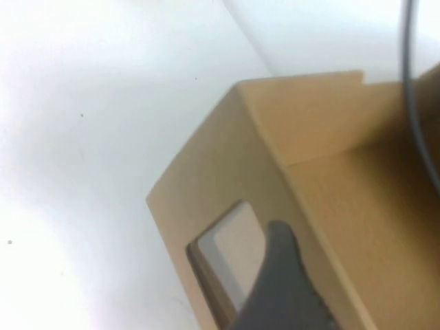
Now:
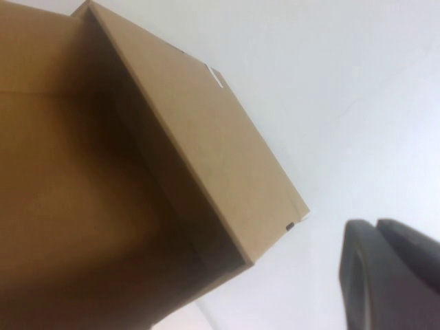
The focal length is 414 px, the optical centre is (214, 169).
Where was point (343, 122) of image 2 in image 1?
out of view
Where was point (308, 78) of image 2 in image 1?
out of view
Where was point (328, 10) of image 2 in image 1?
out of view
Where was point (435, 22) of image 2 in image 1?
out of view
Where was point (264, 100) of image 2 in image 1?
out of view
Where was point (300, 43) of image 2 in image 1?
out of view
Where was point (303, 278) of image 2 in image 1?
out of view
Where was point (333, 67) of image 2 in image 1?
out of view
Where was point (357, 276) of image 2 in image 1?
on the gripper
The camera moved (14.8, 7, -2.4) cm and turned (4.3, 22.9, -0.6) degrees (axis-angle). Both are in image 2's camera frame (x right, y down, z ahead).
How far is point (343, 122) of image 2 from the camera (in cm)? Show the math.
Same point in image 1: out of view, so can't triangulate
Estimated depth ≈ 52.6 cm
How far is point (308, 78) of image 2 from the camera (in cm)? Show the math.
Same point in image 1: out of view, so can't triangulate
Estimated depth ≈ 52.7 cm
